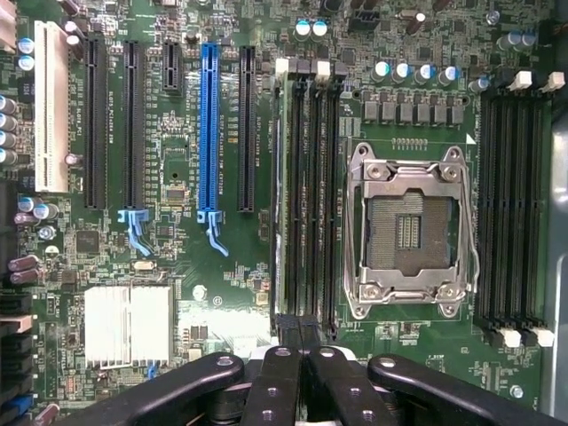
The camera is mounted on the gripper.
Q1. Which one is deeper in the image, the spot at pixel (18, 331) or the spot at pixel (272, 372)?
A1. The spot at pixel (18, 331).

